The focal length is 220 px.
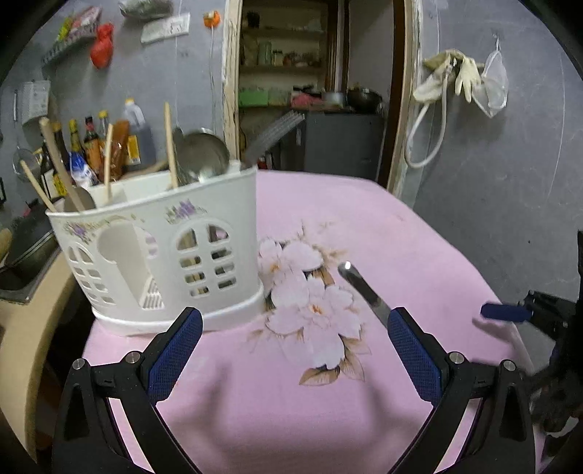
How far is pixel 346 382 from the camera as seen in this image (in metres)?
0.146

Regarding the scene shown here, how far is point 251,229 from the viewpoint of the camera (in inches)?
6.31

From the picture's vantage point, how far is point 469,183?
0.623 metres

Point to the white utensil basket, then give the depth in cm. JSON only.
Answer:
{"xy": [160, 255], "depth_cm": 12.5}

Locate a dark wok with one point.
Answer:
(25, 241)

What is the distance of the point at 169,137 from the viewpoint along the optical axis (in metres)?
0.143

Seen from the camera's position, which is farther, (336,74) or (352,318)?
(336,74)

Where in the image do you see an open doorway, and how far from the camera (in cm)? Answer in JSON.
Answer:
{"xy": [309, 91], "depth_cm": 162.4}

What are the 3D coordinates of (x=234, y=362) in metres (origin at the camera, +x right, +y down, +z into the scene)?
(-0.046, 0.092, 0.156)

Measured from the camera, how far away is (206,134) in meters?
0.135

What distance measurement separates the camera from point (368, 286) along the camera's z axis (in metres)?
0.234

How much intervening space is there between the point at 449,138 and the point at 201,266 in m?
0.987

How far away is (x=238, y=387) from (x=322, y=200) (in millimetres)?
322

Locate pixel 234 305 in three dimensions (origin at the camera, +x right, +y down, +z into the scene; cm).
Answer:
(-4.9, 4.9, 17.7)

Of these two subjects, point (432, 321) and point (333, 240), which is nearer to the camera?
point (432, 321)

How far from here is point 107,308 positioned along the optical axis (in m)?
0.139

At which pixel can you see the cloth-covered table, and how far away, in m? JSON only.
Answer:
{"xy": [418, 233], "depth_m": 0.314}

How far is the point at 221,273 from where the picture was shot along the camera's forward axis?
15.9 centimetres

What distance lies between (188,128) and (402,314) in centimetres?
79.6

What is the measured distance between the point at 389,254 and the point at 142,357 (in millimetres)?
285

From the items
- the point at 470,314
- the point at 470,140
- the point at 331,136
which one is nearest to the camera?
the point at 470,314
